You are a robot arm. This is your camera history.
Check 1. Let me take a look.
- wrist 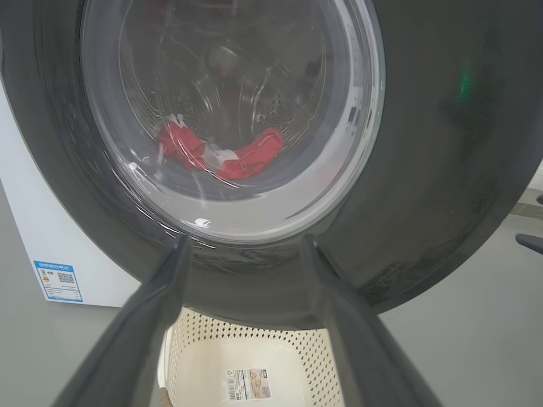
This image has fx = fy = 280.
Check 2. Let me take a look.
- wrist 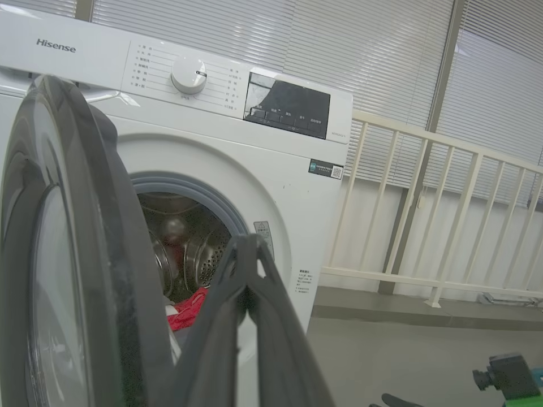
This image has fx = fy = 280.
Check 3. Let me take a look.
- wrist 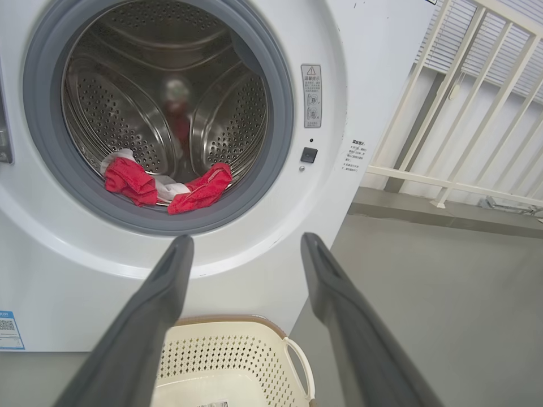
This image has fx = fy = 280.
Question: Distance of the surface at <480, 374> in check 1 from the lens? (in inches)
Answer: 24.6

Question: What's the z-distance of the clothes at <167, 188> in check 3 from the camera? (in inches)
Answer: 18.2

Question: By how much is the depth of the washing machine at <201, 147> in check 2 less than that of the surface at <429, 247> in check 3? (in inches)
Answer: 32.5

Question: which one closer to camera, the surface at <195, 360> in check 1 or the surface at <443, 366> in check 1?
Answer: surface at <195, 360> in check 1

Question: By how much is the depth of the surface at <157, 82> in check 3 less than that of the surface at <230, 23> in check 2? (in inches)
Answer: 22.8

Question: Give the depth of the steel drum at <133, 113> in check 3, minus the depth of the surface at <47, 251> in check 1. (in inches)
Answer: 4.9

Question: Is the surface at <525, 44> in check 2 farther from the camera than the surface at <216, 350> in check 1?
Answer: Yes.

